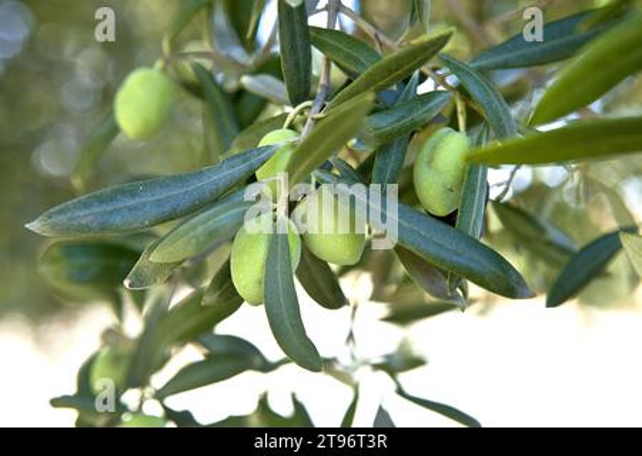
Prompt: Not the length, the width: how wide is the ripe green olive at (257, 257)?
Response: 1.6 centimeters

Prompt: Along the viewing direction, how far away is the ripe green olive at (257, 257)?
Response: 30.5 centimeters

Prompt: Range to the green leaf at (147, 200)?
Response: 30.2 centimeters

